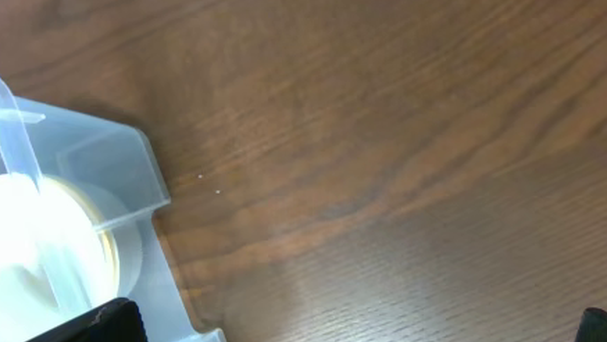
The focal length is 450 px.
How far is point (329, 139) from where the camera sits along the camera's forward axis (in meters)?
0.321

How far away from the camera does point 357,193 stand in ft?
1.040

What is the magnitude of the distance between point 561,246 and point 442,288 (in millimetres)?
84

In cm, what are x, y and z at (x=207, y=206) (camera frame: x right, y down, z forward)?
(-7.1, 2.7, 34.8)

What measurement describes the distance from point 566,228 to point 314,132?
18.3 cm

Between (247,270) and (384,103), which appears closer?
(384,103)

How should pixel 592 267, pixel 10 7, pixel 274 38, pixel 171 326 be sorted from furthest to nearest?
pixel 10 7 > pixel 171 326 > pixel 274 38 > pixel 592 267

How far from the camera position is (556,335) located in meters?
0.284

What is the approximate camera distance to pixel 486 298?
29.5 cm

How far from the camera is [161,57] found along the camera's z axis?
0.354 m

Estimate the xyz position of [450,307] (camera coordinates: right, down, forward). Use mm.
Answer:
(102, 95, 302)

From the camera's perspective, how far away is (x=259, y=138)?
0.335 meters

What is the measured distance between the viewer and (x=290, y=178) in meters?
0.330

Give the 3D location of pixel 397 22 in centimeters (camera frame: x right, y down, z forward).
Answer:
(6.5, -10.2, 30.6)

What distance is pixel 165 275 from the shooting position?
35.5cm

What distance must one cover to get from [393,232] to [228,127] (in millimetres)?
143

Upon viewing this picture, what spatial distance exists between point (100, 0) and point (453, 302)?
1.138 feet

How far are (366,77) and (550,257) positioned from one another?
175 millimetres

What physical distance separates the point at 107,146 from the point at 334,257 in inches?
7.25

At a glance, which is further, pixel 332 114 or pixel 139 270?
pixel 139 270

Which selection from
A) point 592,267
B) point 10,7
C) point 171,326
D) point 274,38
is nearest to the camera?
point 592,267

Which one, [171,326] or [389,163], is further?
[171,326]

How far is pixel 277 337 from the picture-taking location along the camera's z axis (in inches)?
13.24
